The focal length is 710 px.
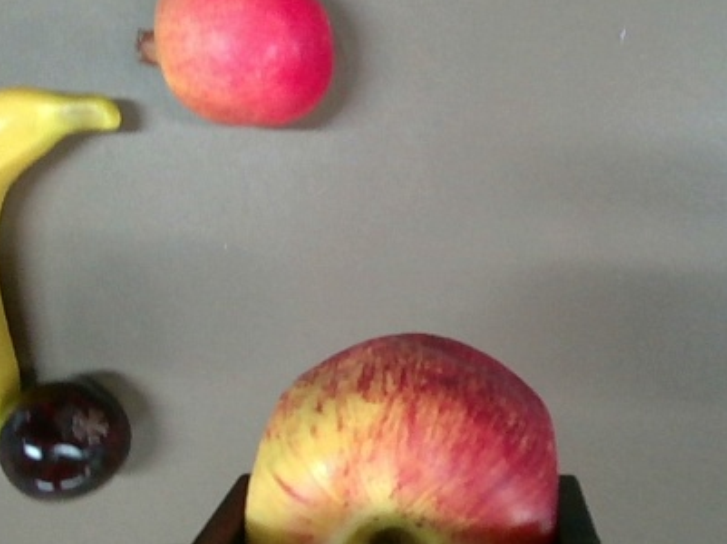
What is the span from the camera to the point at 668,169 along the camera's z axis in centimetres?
34.6

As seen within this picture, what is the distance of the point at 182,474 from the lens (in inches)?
16.24

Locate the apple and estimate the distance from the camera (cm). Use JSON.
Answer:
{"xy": [403, 508], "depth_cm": 13.2}

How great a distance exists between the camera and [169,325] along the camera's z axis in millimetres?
397

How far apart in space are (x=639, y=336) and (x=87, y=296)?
0.299 metres

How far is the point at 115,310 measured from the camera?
1.313 ft

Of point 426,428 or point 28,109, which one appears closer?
point 426,428

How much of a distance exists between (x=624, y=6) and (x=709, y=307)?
6.41 inches

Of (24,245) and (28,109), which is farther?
(24,245)

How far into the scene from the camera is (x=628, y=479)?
37.8 centimetres

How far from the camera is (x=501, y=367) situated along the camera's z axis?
159 mm

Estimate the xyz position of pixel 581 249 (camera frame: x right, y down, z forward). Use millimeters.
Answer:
(115, -12, 360)

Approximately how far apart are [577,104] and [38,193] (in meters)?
0.287

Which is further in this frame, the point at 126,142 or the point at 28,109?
the point at 126,142

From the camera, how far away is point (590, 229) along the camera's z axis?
35.7 cm

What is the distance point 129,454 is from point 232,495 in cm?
28.9

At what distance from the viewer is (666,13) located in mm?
333

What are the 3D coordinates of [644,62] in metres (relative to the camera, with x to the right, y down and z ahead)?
(0.142, -0.106, 0.339)
